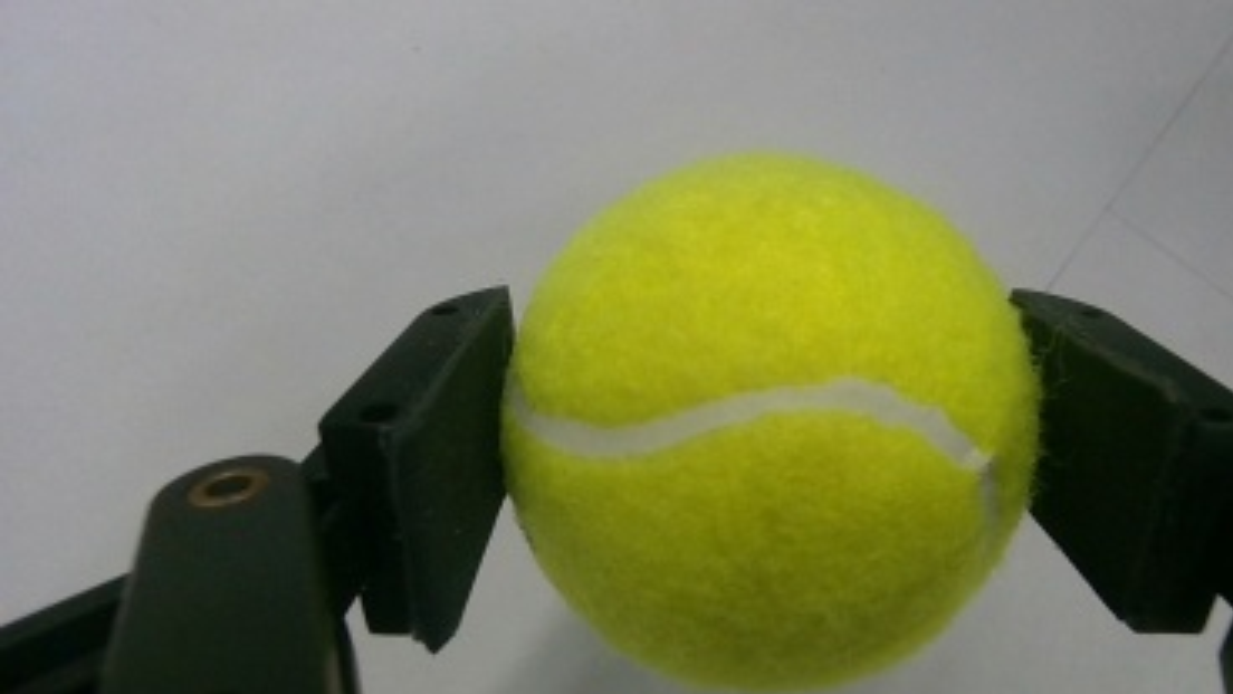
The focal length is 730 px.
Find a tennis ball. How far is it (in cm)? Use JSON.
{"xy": [772, 397], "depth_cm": 7.9}
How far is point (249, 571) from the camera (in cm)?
6.2
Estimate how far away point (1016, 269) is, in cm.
21.1
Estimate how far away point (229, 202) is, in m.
0.186
